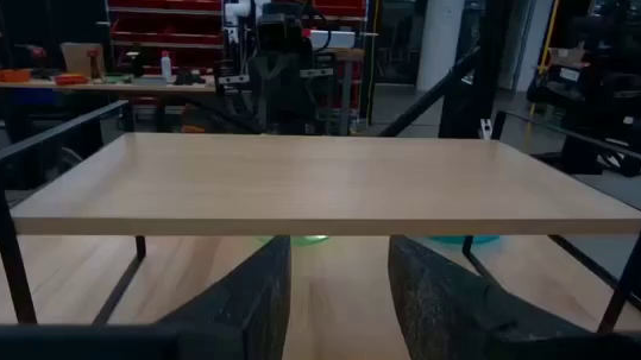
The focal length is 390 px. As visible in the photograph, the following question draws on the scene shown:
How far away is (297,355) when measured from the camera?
30.8 cm

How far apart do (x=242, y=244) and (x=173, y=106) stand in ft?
9.615

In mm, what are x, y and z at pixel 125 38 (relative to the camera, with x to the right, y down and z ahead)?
(-1751, -1270, 3428)

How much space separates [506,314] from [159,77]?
3.493 metres

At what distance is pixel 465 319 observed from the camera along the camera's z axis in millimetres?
65

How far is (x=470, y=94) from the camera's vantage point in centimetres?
74.3

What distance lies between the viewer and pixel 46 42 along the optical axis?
124.56 inches

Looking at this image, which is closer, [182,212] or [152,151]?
[182,212]

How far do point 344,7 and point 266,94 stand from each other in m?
3.433

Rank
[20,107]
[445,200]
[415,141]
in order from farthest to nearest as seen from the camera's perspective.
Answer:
1. [20,107]
2. [415,141]
3. [445,200]

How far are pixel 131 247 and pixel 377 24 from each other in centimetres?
377.6

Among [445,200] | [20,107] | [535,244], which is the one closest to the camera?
[445,200]

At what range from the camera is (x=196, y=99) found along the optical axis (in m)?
2.801

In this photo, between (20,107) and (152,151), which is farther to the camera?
(20,107)

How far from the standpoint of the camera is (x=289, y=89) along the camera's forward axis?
565 mm

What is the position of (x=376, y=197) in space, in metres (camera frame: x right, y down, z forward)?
(0.037, 0.012, 0.260)

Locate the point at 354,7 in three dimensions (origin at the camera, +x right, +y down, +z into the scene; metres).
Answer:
(0.321, -1.612, 3.640)

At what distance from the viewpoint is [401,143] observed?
0.387 m

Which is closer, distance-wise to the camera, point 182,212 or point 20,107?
point 182,212

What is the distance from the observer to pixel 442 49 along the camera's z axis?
149.72 inches

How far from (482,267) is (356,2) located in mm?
3644

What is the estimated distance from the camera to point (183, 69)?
320.1 centimetres

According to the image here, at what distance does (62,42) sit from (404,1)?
314.3cm
